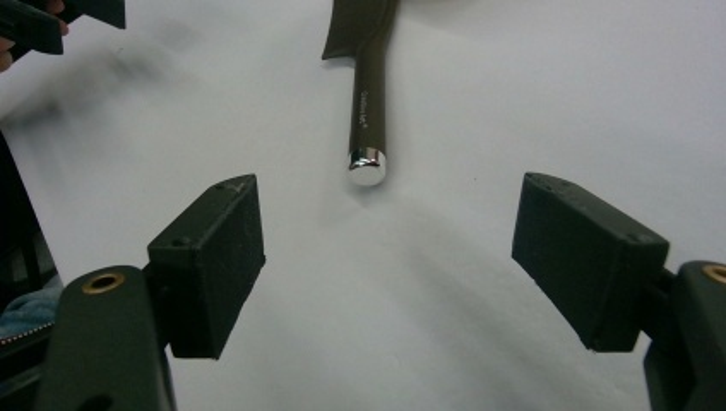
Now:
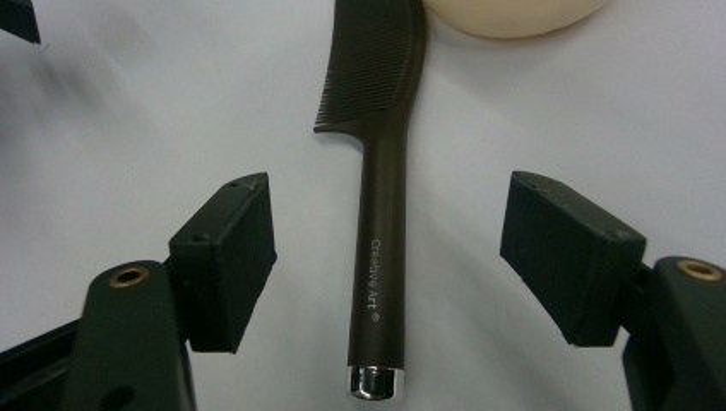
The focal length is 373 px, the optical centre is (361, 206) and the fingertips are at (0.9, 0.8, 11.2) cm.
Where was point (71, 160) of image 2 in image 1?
[141, 111]
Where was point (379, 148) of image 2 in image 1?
[366, 55]
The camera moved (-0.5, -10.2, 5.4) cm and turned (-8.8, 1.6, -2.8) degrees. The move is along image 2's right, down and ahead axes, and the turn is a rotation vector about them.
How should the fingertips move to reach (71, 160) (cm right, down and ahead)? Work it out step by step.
Same point in image 1: (141, 111)
Lens distortion: small
Without the rotation = (141, 111) rotated by (8.8, -1.6, 2.8) degrees = (120, 33)
Disparity in y = 33 - 160 = -127 px
Pixels from centre = 33 - 206 = -173 px
Depth = (focal length * move down - pixels from centre * move ahead) / disparity = (373 * (-10.2) - (-173) * 5.4) / (-127) = (-3804.6 - (-934.2)) / (-127) = -2870.4 / (-127) = 22.6 cm
Right of the camera ~ -17.8 cm
Down from the camera ~ -2.8 cm
Offset = (right, down, depth) - fingertips = (-17.8, -2.8, 22.6) - (0.9, 0.8, 11.2) = (-18.7, -3.6, 11.4) cm
Is that point where the fingertips would close? no
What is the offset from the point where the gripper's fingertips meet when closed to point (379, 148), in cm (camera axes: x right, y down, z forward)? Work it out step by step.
Same point in image 1: (366, 55)
Lens distortion: small
Without the rotation = (366, 55) rotated by (8.8, -1.6, 2.8) degrees = (365, -16)
Disparity in y = -16 - 148 = -164 px
Pixels from centre = -16 - 206 = -222 px
Depth = (focal length * move down - pixels from centre * move ahead) / disparity = (373 * (-10.2) - (-222) * 5.4) / (-164) = (-3804.6 - (-1198.8)) / (-164) = -2605.8 / (-164) = 15.9 cm
Right of the camera = (x - centre x) * depth / focal length = (379 - 361) * 15.9 / 373 = 0.8 cm
Down from the camera = (y - centre y) * depth / focal length = (148 - 206) * 15.9 / 373 = -2.5 cm
Offset = (right, down, depth) - fingertips = (0.8, -2.5, 15.9) - (0.9, 0.8, 11.2) = (-0.1, -3.3, 4.7) cm
Is that point where the fingertips would close? no
